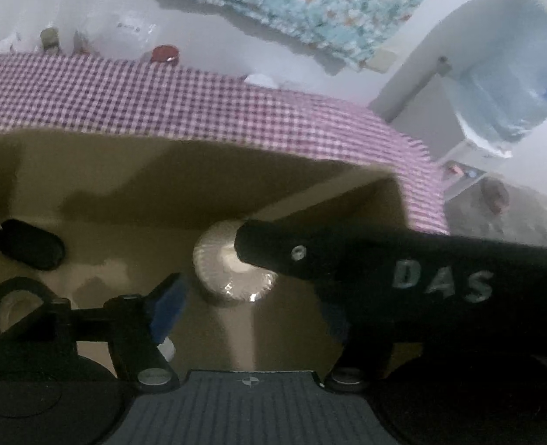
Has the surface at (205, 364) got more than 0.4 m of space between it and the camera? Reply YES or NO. NO
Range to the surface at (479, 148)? About 73.9 cm from the camera.
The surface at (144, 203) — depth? 21.0 cm or so.
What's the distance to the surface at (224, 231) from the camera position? The depth is 22.2 cm.
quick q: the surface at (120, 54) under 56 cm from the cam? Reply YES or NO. NO
